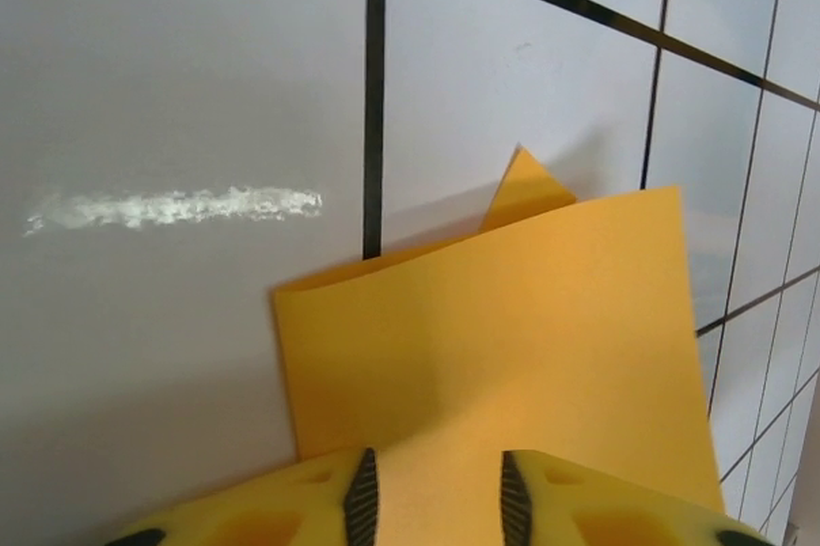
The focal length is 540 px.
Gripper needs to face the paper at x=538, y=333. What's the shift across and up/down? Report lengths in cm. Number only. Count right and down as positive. +2.2, -0.8
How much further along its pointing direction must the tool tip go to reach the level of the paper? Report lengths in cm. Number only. 3.4
